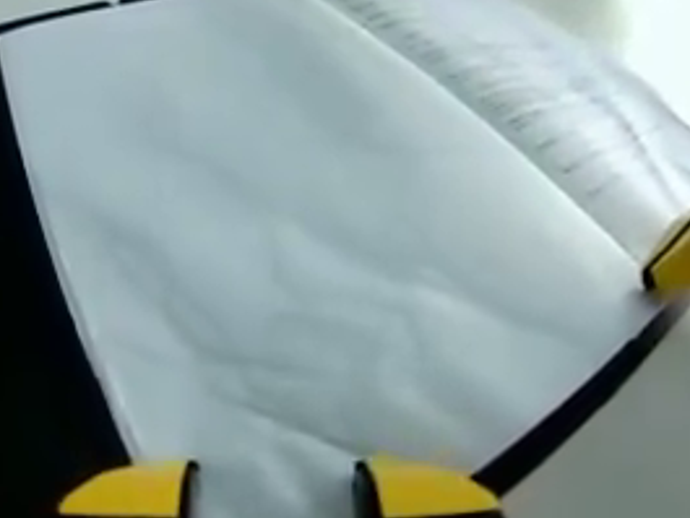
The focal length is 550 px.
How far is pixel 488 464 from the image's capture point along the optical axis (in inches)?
5.56

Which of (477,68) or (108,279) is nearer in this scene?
(108,279)

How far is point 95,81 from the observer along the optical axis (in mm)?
223

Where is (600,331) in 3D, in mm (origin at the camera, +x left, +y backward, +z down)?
(-88, -175, 26)

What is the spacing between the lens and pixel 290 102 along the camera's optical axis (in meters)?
0.230

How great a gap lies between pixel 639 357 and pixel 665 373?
0.044 ft

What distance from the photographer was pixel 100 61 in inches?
9.21

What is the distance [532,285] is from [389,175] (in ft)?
0.223

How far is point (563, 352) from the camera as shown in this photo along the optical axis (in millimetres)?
167

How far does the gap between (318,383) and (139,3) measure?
9.89 inches

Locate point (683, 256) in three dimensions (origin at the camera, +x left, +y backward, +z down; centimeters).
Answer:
(-11.8, -16.4, 0.2)

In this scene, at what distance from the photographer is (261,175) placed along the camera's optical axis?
19.7 cm

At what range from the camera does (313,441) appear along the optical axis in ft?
0.446

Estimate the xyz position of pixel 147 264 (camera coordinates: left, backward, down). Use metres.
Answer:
(0.061, -0.163, 0.002)

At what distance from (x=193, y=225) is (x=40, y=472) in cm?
9.4

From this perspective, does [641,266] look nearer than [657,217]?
Yes

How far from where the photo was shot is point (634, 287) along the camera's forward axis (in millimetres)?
190

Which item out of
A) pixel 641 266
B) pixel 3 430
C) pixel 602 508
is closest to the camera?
pixel 3 430

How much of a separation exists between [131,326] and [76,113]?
11.3 centimetres

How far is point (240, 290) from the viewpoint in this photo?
163mm

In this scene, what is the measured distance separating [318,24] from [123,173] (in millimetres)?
148

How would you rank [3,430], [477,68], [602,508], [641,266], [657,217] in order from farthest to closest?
1. [477,68]
2. [657,217]
3. [641,266]
4. [602,508]
5. [3,430]

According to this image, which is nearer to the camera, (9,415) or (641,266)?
(9,415)
